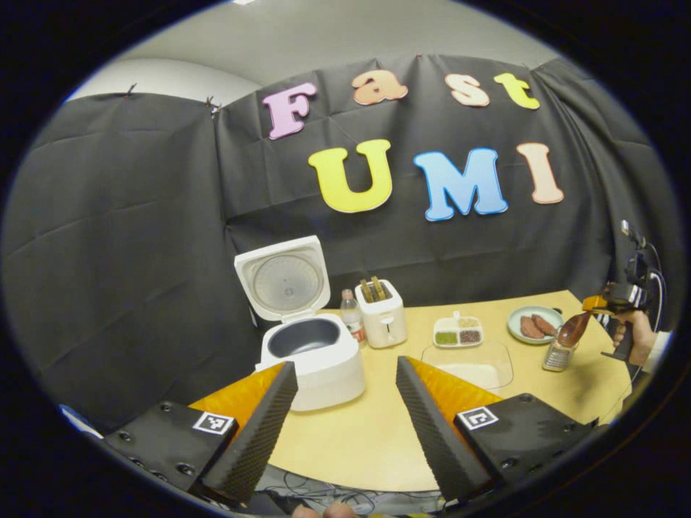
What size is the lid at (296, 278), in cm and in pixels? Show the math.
Real size ≈ 25.3 cm
Edge pixels: (245, 292), (326, 270)
Size in the image = √((326 - 245)² + (292 - 270)²) = 84 px
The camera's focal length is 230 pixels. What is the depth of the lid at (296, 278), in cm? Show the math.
Depth = focal length × real size / size in the image = 230 × 25.3 / 84 = 69.3 cm
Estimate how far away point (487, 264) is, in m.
0.859
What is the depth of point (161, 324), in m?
0.669
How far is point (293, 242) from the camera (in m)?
0.639
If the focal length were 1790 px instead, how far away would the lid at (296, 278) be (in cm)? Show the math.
Depth = focal length × real size / size in the image = 1790 × 25.3 / 84 = 539.1 cm
